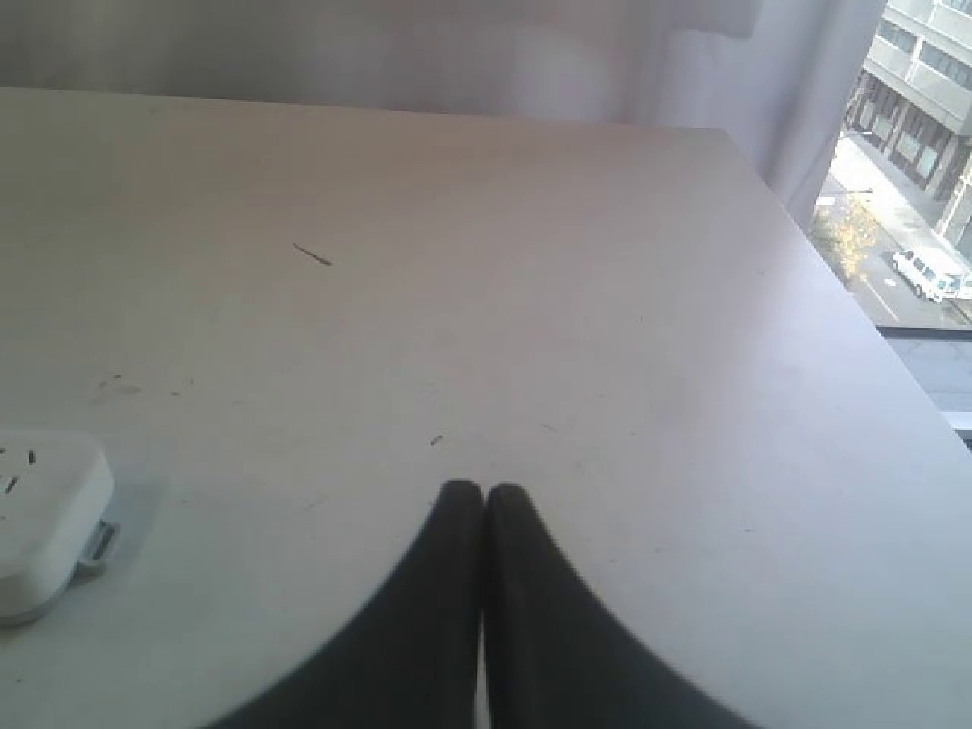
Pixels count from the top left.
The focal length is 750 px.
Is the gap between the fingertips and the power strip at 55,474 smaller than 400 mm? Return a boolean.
true
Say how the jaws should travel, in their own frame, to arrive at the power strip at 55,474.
159 mm to the left / 79 mm down / 148 mm forward
